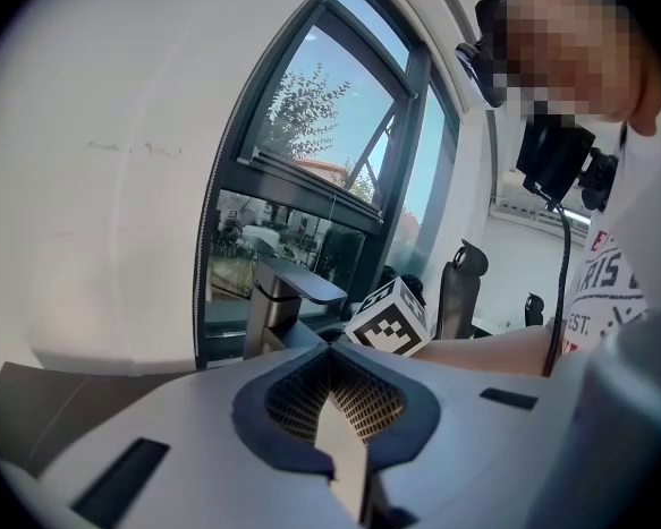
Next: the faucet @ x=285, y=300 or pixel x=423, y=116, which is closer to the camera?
the faucet @ x=285, y=300

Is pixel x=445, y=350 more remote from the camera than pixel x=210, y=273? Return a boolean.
false

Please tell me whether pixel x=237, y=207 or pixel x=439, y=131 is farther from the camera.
pixel x=439, y=131

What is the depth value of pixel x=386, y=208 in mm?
846 millimeters

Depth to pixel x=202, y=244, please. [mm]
346 millimeters

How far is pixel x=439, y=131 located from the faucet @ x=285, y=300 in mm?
1860 millimeters

